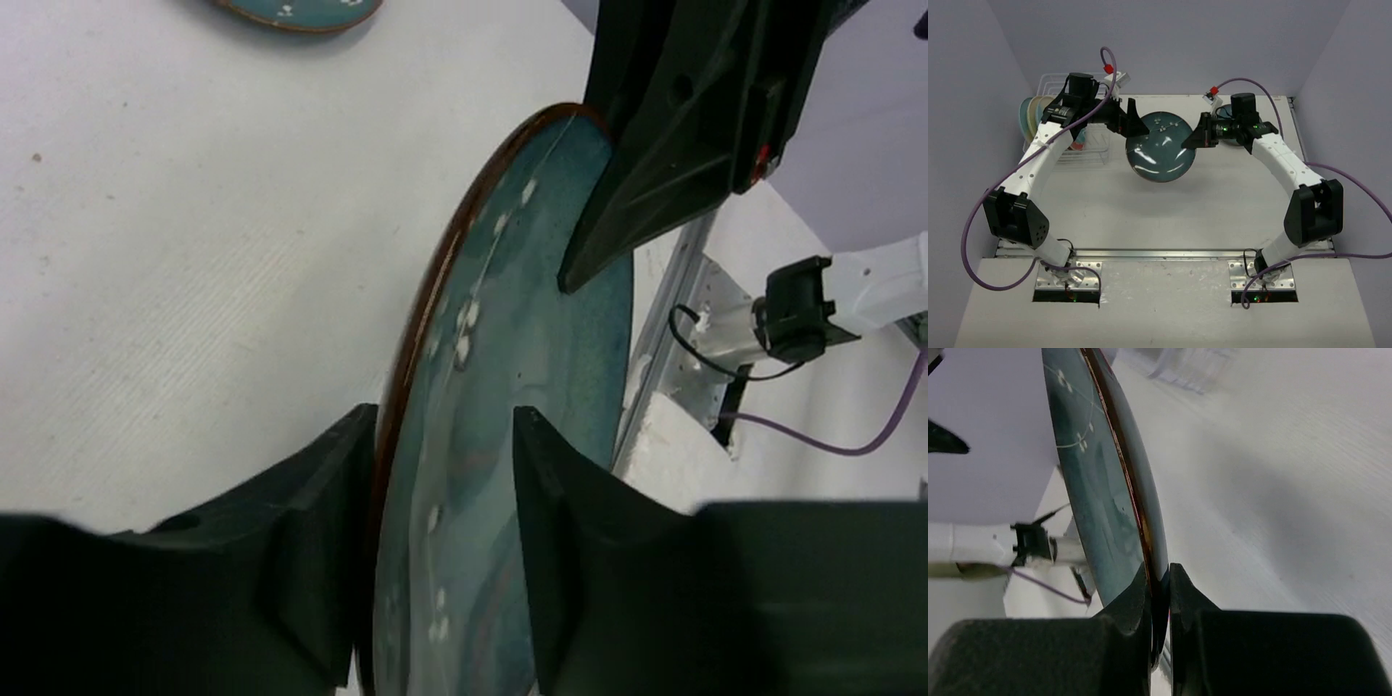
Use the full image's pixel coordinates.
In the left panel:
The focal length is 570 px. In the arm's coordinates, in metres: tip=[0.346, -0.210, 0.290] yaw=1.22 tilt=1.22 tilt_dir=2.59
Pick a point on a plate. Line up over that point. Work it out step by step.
Plate: pixel (536, 334)
Going straight down, the gripper lands at: (264, 482)
Error right in the image ~ 0.050 m
Error up in the image ~ 0.040 m
Image right, in the arm's axes = (cos(yaw), sin(yaw)) = (cos(1.22), sin(1.22)) = (0.344, 0.939)
Image up, in the arm's axes = (-sin(yaw), cos(yaw)) = (-0.939, 0.344)
Move = error right * image right + error up * image up = 0.050 * (0.344, 0.939) + 0.040 * (-0.939, 0.344) = (-0.020, 0.061) m
Target = tip + move = (0.346, -0.210) + (-0.020, 0.061) = (0.326, -0.149) m
Distance to move = sqrt((-0.020)**2 + 0.061**2) = 0.064 m
Lined up already (within 0.02 m)? 0.064 >= 0.02, so no
